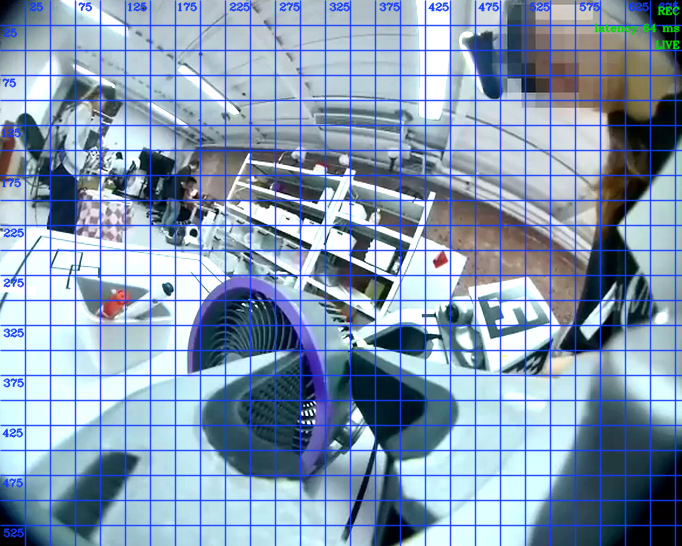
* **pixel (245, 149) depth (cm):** 342
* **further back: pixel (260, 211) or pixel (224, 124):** pixel (224, 124)
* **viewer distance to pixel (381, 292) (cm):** 208
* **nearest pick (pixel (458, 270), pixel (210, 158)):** pixel (458, 270)
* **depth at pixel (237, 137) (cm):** 349
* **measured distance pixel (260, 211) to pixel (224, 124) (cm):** 334
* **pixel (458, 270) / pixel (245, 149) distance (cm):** 496
